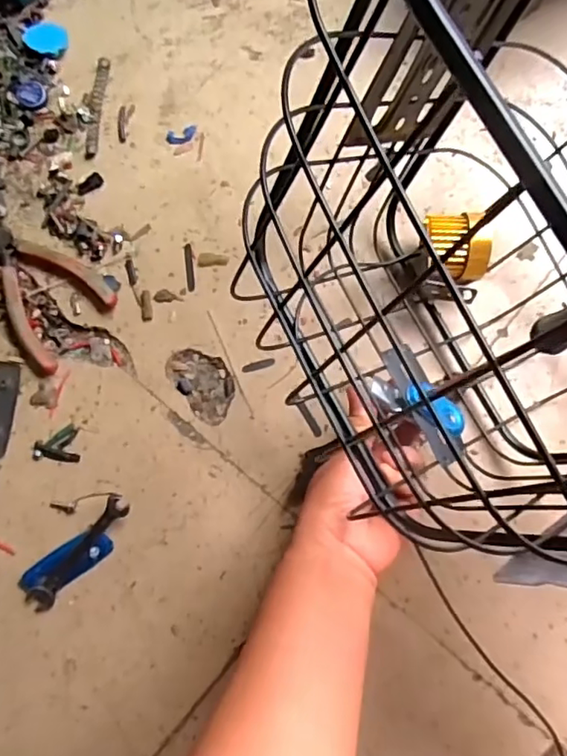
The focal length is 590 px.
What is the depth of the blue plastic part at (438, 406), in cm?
43.3
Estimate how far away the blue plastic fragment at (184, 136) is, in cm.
55.0
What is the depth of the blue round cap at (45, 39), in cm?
57.6
